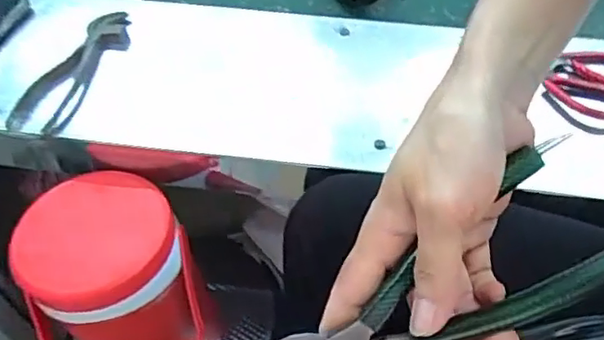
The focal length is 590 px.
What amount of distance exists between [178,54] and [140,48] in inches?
1.66

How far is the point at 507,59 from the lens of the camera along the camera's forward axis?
0.26 meters

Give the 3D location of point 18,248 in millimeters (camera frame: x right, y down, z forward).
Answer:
(-248, 71, 565)

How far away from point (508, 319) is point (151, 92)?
591 millimetres

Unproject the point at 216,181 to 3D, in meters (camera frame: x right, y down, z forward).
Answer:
(-0.086, 0.012, 0.640)

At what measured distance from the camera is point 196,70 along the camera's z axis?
0.75m

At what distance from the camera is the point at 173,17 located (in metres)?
0.73

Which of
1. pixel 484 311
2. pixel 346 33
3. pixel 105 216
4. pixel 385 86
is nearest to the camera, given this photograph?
pixel 484 311

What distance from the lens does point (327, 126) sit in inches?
31.91

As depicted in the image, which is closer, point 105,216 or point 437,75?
point 105,216

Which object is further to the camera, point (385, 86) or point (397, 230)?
point (385, 86)

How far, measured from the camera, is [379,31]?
2.301ft

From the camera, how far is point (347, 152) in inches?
32.99

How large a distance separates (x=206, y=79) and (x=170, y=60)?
0.05m

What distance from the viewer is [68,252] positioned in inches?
22.01

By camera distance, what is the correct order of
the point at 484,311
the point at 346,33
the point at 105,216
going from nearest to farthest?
the point at 484,311, the point at 105,216, the point at 346,33

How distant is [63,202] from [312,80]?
0.32m

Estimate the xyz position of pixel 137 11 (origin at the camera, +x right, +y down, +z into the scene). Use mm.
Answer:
(-187, -184, 735)

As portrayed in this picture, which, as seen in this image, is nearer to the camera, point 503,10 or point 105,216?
point 503,10

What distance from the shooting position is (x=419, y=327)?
0.25 metres

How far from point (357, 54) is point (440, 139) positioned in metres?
0.50

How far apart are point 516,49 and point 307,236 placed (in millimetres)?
313

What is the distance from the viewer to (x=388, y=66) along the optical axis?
2.449 ft
